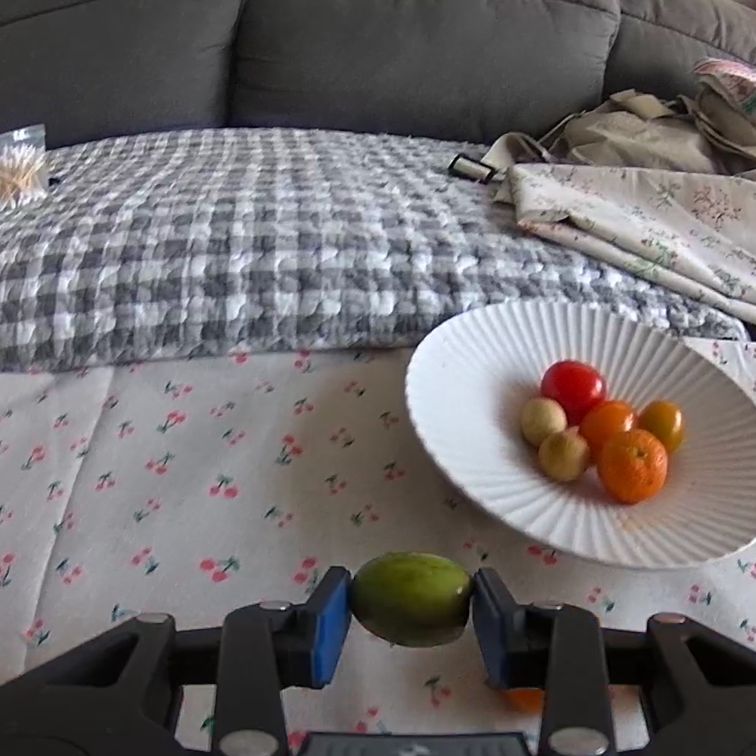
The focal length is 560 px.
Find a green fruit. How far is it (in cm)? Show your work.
Pixel: (413, 600)
Edge pixels: (407, 645), (413, 553)
Size in the image = sqrt((413 - 407)^2 + (645 - 553)^2) = 92 px
Actual size: about 2.4 cm
Depth = focal length * actual size / size in the image = 560 * 2.4 / 92 = 14.6 cm
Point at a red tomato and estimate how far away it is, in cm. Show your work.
Pixel: (572, 382)
Edge pixels: (552, 366), (593, 406)
Size in the image = sqrt((593 - 552)^2 + (406 - 366)^2) = 57 px
Actual size: about 3.4 cm
Depth = focal length * actual size / size in the image = 560 * 3.4 / 57 = 33.4 cm
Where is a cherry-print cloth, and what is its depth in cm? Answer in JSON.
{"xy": [13, 515], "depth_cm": 24.3}
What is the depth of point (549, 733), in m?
0.06
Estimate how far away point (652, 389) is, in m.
0.34
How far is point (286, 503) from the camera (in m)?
0.27
